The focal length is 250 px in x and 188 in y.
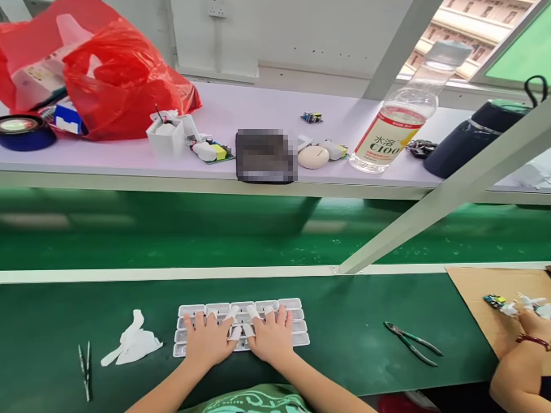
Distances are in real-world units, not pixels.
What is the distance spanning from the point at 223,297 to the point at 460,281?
74.5 centimetres

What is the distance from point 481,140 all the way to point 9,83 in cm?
64.1

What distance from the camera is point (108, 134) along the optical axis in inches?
14.31

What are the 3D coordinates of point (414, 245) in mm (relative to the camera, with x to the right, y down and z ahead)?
(505, 190, 923)

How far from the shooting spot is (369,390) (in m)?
0.510

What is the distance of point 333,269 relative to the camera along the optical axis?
2.419 feet

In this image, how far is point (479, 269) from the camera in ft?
2.794

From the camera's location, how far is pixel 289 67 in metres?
1.875

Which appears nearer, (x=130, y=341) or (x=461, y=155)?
(x=461, y=155)

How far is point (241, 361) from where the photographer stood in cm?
51.9

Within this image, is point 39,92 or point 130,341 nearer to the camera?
point 39,92

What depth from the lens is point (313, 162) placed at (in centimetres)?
38.6

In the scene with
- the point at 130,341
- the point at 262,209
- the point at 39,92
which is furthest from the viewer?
the point at 262,209

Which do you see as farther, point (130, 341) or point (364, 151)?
point (130, 341)

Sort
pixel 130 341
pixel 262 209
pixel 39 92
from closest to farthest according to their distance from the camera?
1. pixel 39 92
2. pixel 130 341
3. pixel 262 209

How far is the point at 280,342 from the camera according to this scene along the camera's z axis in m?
0.490

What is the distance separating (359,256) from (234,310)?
13.93 inches

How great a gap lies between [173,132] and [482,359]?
962mm

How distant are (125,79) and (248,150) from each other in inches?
7.33

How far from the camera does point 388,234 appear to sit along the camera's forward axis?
54.4 centimetres

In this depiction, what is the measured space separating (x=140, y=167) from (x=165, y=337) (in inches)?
20.19

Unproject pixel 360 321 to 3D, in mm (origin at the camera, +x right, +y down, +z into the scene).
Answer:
(224, 406, 643)

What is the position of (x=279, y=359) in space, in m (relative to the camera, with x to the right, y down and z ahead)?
(0.008, 0.388, 0.450)
